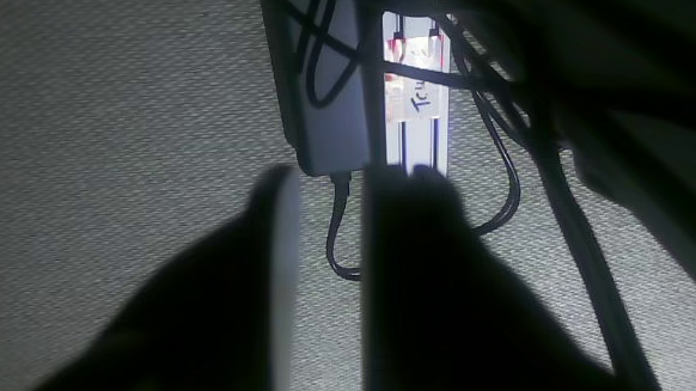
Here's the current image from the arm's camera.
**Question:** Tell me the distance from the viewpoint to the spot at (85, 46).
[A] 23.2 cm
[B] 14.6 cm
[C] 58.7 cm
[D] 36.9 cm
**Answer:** C

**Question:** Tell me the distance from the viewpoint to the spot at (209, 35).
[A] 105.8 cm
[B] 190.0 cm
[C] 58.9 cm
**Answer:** C

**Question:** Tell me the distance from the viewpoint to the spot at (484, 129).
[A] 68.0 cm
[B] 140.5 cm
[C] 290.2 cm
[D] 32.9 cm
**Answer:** A

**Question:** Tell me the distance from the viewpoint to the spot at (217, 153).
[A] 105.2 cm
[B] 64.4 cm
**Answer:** B

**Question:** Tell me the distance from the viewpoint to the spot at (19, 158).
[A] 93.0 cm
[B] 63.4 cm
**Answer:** B

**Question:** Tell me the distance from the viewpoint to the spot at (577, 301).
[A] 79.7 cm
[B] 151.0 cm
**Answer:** A

